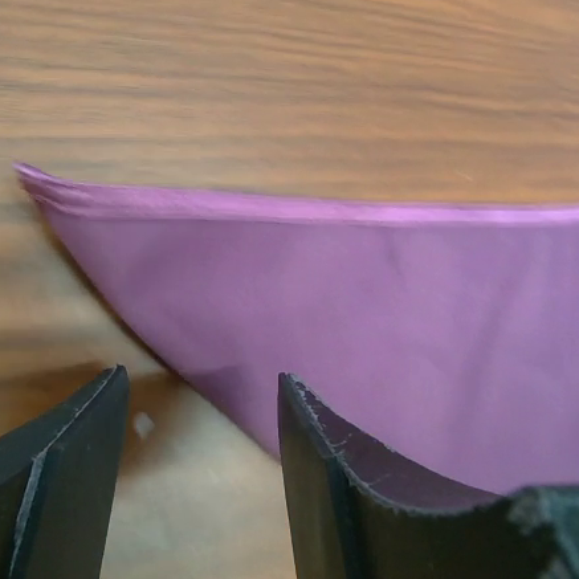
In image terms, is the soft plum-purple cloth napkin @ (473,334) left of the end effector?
No.
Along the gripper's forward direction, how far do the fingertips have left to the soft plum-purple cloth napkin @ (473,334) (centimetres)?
5.0
